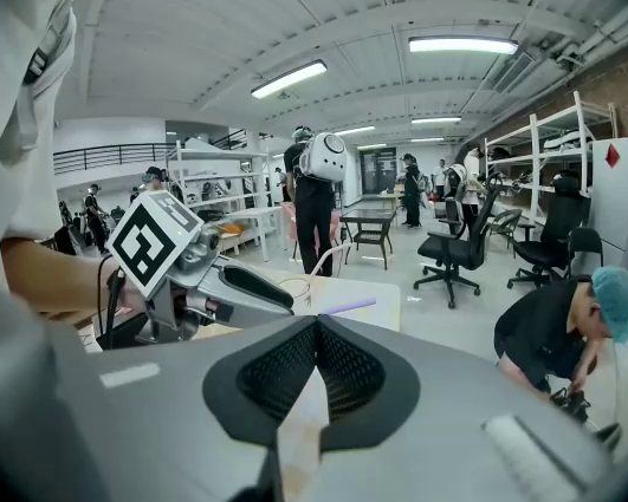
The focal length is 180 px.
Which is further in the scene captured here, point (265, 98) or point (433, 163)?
point (433, 163)

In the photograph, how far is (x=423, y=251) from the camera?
153.8cm

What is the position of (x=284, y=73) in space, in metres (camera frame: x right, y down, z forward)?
(-0.408, -2.305, 1.683)

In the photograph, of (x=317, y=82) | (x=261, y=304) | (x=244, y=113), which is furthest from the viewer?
(x=244, y=113)

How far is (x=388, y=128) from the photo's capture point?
4568mm

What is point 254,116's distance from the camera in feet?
11.97

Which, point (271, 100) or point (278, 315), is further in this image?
point (271, 100)

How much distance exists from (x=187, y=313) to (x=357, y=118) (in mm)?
5892

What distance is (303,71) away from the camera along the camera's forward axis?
5.241 ft

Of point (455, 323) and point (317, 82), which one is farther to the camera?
point (317, 82)

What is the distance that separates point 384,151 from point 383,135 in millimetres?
534

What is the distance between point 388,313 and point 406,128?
6224 mm

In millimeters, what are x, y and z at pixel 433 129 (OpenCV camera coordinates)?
(3798, -3770, 4235)

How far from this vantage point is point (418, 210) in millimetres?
3527

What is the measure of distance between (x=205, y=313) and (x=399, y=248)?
297.5 centimetres

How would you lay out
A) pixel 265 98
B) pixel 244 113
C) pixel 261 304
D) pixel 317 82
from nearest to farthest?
1. pixel 261 304
2. pixel 317 82
3. pixel 265 98
4. pixel 244 113

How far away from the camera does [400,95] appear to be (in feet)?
8.20

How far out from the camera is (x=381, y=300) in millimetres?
463

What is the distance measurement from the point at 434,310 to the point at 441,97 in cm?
451.7

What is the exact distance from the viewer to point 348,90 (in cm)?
273.2

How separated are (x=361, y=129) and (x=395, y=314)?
17.463ft

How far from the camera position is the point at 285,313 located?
176mm

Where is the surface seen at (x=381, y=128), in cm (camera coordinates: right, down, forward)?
(212.0, -381.8, 462.6)
